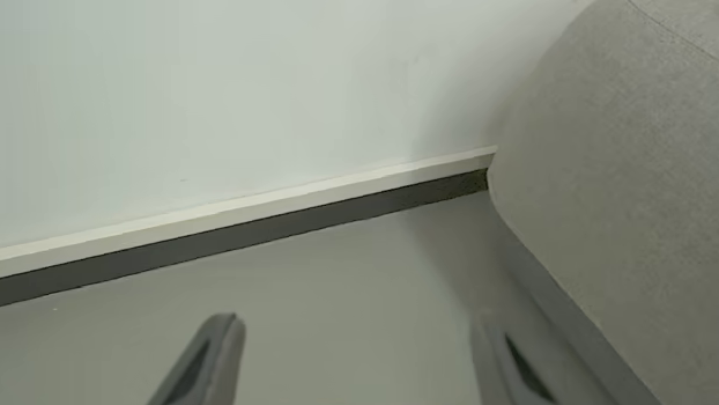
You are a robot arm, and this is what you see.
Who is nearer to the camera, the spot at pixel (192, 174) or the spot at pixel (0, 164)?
spot at pixel (0, 164)

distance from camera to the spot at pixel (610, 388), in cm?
51.7

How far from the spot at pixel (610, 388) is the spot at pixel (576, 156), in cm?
22.0

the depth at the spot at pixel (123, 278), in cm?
60.0

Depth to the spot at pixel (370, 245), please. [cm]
68.9

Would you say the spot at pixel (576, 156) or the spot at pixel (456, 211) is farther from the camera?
spot at pixel (456, 211)

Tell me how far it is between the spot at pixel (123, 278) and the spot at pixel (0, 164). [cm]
17.9

